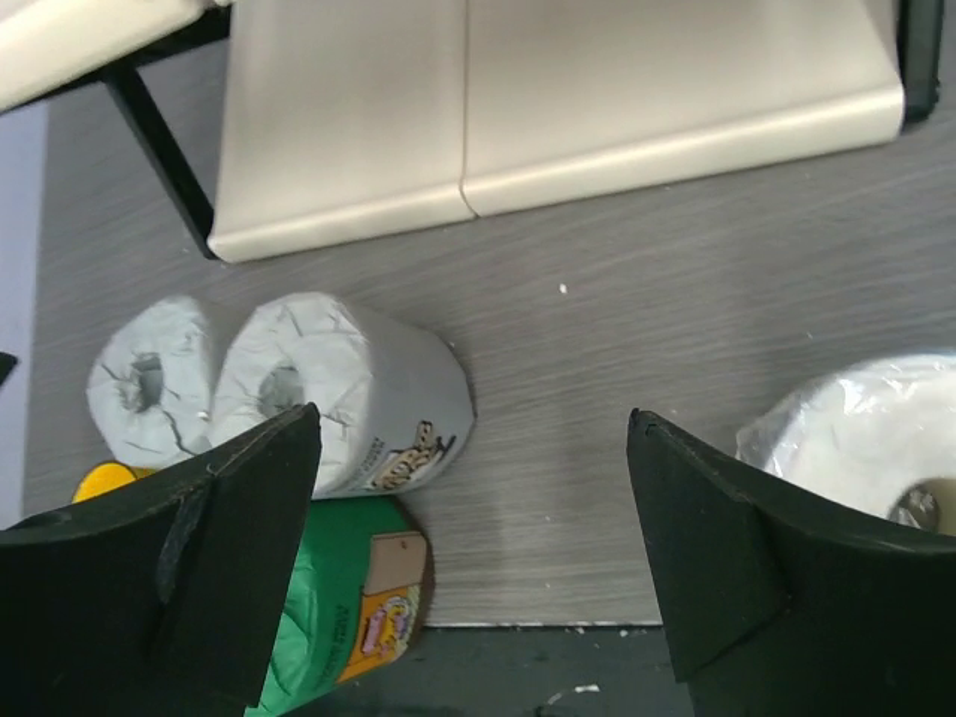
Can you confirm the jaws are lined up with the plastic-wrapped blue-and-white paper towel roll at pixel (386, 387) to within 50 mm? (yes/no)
No
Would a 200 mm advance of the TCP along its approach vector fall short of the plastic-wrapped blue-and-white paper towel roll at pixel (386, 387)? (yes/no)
No
